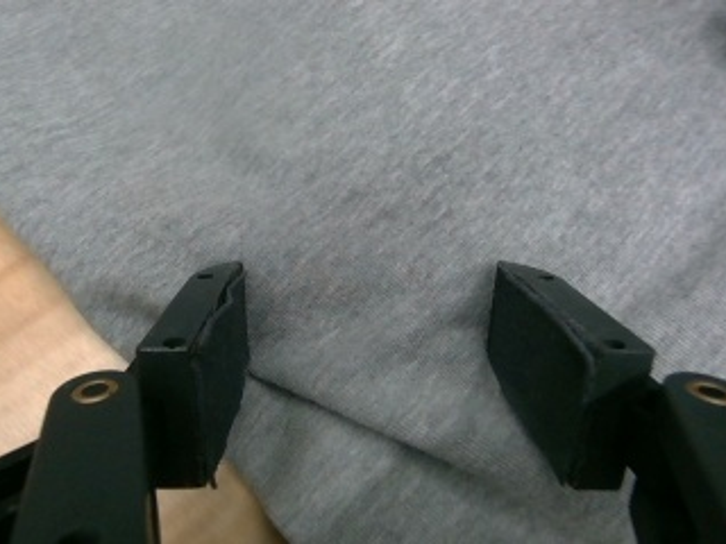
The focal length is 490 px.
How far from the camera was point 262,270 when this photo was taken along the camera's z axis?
0.10 m

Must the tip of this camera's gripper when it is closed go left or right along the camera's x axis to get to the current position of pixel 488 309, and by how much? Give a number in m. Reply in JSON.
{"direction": "right", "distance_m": 0.025}

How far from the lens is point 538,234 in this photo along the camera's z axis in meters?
0.10

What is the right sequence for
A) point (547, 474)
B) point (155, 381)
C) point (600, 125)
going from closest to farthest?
point (155, 381) < point (547, 474) < point (600, 125)

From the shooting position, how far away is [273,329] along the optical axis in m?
0.09

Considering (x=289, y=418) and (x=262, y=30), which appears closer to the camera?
(x=289, y=418)

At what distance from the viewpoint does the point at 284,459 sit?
85 mm

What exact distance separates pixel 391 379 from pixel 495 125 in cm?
6.3

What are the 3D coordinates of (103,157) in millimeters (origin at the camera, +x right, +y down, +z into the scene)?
(-58, -26, 106)

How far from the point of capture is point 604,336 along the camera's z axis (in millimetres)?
72

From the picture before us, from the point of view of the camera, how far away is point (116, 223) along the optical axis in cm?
9.7

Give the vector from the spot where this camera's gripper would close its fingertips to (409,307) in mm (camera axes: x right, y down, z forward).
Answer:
(9, -1, -19)

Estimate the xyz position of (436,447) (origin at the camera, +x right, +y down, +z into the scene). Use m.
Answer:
(0.013, 0.030, 0.086)

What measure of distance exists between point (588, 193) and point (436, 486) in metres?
0.07

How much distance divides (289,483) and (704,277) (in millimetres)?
89

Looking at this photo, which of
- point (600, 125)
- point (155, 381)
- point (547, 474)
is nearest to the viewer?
point (155, 381)

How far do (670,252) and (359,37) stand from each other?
3.37 inches

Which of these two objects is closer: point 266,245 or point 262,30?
point 266,245

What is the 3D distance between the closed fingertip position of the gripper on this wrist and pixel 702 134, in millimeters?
85

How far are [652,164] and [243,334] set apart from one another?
94 mm

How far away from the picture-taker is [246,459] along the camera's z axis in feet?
0.28

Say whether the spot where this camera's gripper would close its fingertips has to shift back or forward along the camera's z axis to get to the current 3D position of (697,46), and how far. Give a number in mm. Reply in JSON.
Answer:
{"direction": "forward", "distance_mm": 18}

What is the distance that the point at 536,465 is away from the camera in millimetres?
87

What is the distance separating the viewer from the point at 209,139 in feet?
0.36

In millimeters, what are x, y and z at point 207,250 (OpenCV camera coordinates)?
(-31, -4, 96)

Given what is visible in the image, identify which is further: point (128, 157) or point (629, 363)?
point (128, 157)

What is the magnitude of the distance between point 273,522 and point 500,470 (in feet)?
0.13
